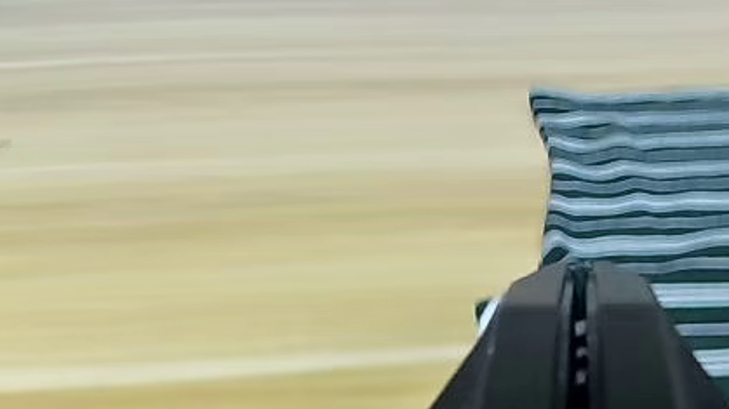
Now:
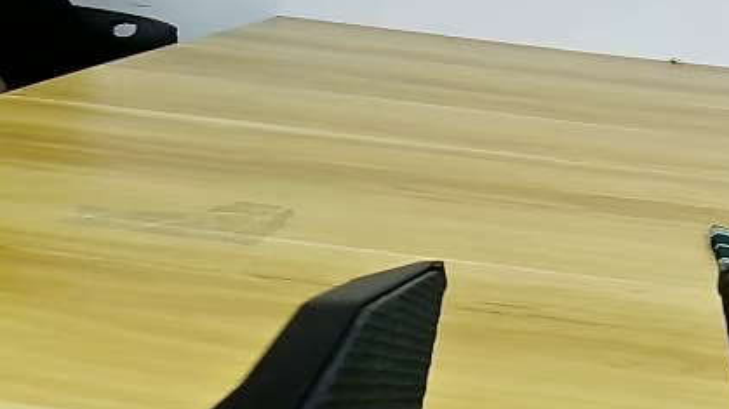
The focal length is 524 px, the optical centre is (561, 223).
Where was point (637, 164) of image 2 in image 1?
[470, 48]
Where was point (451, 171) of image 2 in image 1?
[235, 77]
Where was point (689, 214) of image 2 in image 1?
[518, 85]
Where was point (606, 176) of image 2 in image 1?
[430, 63]
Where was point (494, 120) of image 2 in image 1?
[308, 27]
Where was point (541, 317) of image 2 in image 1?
[305, 202]
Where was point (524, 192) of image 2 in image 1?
[323, 87]
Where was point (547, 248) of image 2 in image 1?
[335, 135]
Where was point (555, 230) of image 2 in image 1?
[351, 118]
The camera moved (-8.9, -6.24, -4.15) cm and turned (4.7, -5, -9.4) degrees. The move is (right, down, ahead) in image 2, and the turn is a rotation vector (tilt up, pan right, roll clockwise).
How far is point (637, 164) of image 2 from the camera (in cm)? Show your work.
In image 1: (470, 48)
Lens distortion: small
With the camera's turn undone = (470, 48) rotated by (-4.7, 5, 9.4) degrees = (543, 87)
Disparity in x = 543 − 637 = -94 px
Pixels from centre = 543 − 561 = -18 px
Depth = (focal length × move right − pixels from centre × move ahead) ÷ disparity = (524 × (-8.9) − (-18) × (-4.15)) ÷ (-94) = (-4663.6 − 74.7) ÷ (-94) = -4738.3 ÷ (-94) = 50.4 cm
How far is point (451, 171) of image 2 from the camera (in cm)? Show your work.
In image 1: (235, 77)
Lens distortion: small
With the camera's turn undone = (235, 77) rotated by (-4.7, 5, 9.4) degrees = (324, 84)
Disparity in x = 324 − 451 = -127 px
Pixels from centre = 324 − 561 = -237 px
Depth = (focal length × move right − pixels from centre × move ahead) ÷ disparity = (524 × (-8.9) − (-237) × (-4.15)) ÷ (-127) = (-4663.6 − 983.55) ÷ (-127) = -5647.15 ÷ (-127) = 44.5 cm
